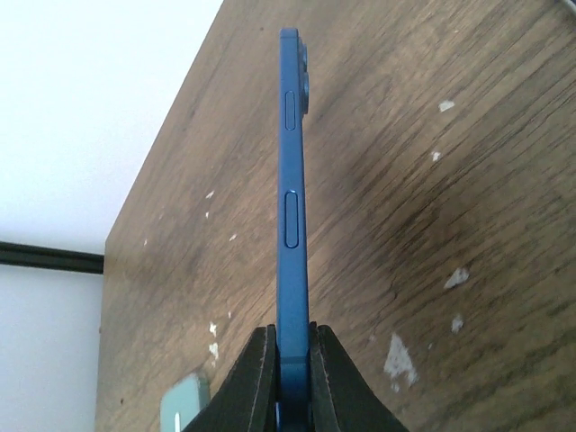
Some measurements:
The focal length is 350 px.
What distance is the point at (494,274) from the camera at? A rough figure will do. 125 millimeters
is the point at (279,334) behind the point at (325,202) depth-wise No
Please tell me the depth of the point at (539,358) as seen from the camera. A rough figure will do. 110 millimeters
Of the point at (72,64) and the point at (535,411), which lies nearer to the camera? The point at (535,411)
Find the depth of the point at (357,325). A rough figure will do. 168 millimeters
The point at (494,274) to the point at (72,64), how far? A rough figure will do. 498 millimeters
Q: distance between the point at (357,325) and the point at (325,202)? A rough figure will do. 72 millimeters
What is the direct line distance between the point at (535,411) and the point at (279,334)? A rough figure will do. 89 millimeters
